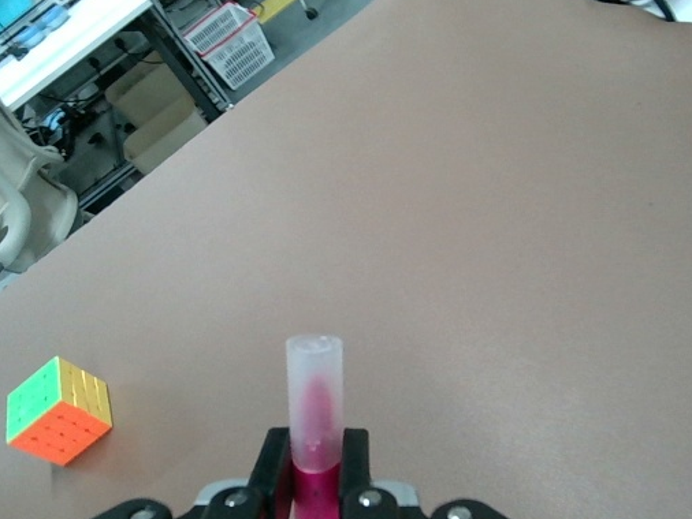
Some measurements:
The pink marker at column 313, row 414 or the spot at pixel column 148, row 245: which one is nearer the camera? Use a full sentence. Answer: Looking at the pink marker at column 313, row 414 and the spot at pixel column 148, row 245, what sits nearer the lens is the pink marker at column 313, row 414.
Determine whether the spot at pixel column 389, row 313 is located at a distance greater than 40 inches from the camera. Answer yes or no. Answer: no
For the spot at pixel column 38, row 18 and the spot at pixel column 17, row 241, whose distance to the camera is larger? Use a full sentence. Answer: Of the pair the spot at pixel column 38, row 18 and the spot at pixel column 17, row 241, the one farther out is the spot at pixel column 38, row 18.
